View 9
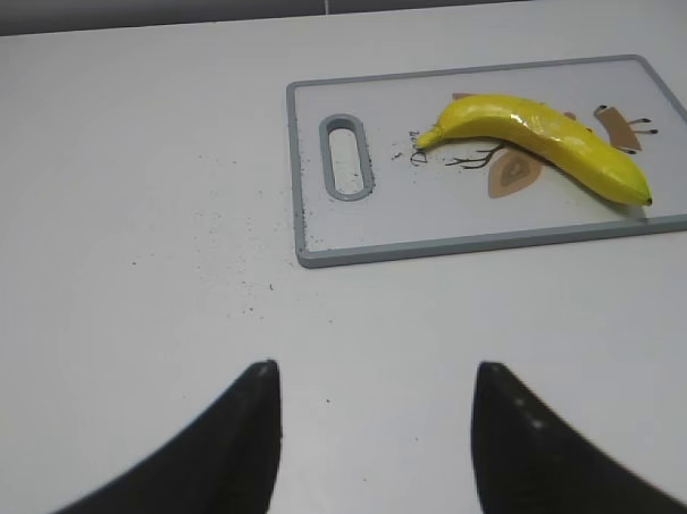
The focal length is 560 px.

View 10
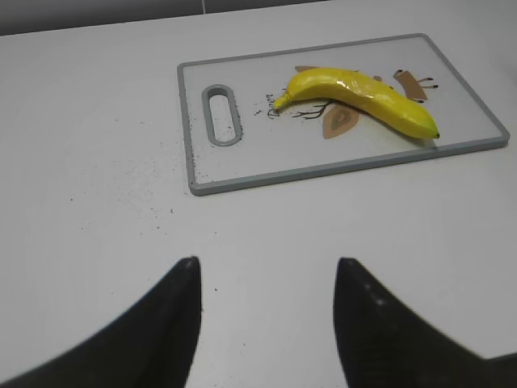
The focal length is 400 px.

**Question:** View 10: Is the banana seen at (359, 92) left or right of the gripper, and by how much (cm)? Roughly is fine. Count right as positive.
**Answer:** 11

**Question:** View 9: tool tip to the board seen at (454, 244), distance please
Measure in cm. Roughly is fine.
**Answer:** 31

